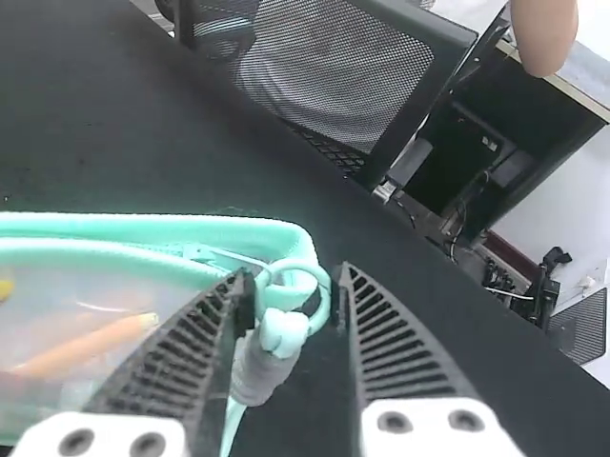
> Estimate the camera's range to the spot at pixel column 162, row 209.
15 inches from the camera.
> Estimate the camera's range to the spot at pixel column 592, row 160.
57 inches from the camera.
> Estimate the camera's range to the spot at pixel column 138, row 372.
4 inches from the camera.
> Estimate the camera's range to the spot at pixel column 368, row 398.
4 inches from the camera.
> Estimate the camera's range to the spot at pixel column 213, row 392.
4 inches from the camera.
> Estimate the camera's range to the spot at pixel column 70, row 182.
14 inches from the camera.
